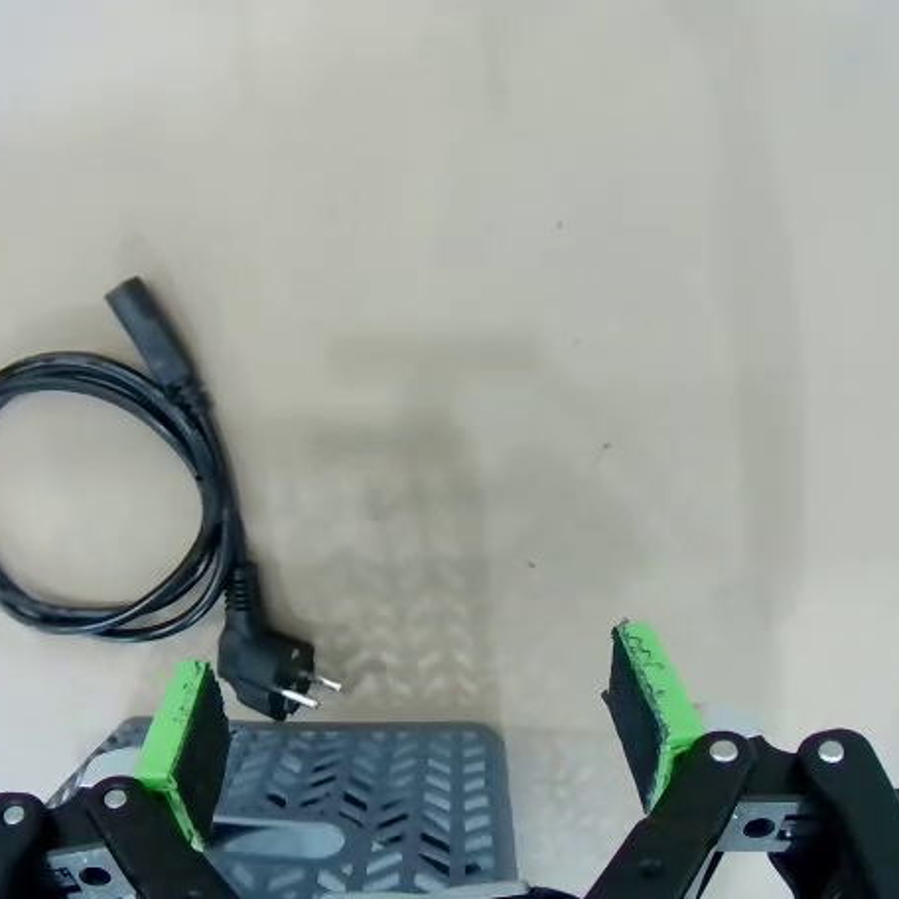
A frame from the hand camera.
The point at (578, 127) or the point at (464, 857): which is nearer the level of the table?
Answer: point at (578, 127)
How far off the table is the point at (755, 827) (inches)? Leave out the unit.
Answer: 7.9
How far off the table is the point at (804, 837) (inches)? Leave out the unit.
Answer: 8.0
